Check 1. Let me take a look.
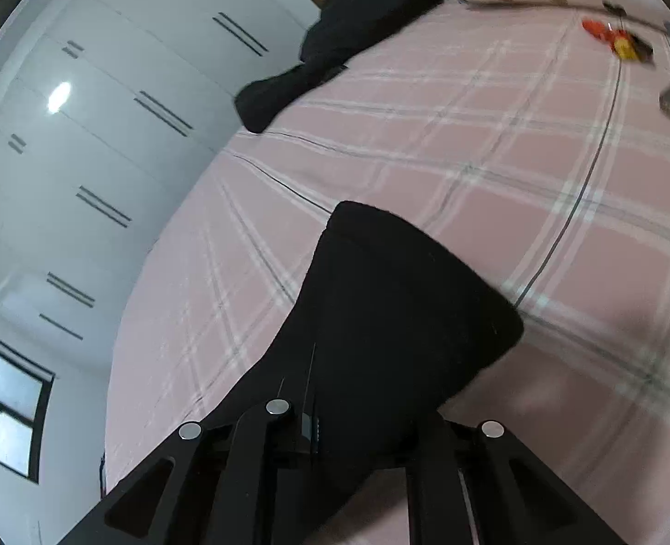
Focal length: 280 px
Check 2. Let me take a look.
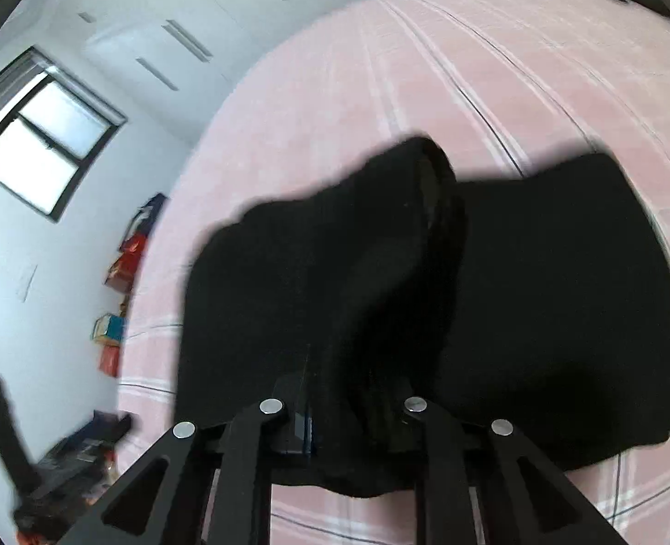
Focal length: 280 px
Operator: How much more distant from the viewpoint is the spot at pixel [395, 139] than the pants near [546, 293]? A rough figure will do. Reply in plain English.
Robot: Roughly 12 cm farther from the camera.
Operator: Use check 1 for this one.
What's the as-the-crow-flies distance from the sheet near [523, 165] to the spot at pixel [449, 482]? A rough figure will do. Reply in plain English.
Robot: Straight line: 20 cm.
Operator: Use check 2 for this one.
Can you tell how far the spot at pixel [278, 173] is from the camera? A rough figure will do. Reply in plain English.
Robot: About 32 cm.
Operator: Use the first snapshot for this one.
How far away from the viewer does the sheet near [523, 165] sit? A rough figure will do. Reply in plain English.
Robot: Depth: 16 cm.
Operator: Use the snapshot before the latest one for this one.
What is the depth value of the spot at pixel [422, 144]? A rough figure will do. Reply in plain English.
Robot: It's about 24 cm away.
